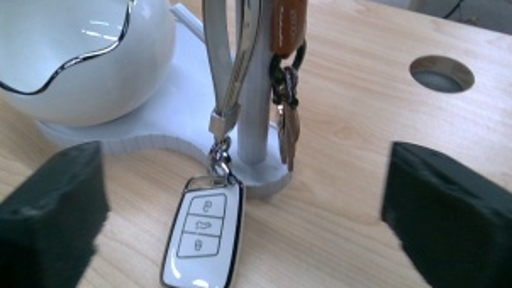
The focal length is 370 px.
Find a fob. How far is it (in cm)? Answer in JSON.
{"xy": [204, 241], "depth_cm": 20.0}
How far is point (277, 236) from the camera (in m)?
0.23
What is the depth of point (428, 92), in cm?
29.4
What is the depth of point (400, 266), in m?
0.21
